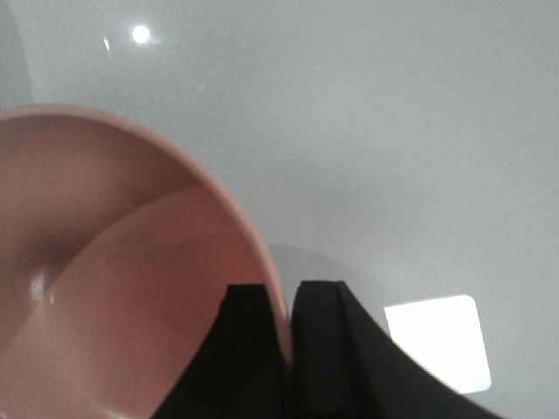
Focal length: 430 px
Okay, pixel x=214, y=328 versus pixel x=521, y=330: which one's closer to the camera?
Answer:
pixel x=214, y=328
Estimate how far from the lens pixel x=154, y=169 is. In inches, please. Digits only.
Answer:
5.9
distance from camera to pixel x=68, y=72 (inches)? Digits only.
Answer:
9.0
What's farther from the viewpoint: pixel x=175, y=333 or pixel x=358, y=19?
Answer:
pixel x=358, y=19
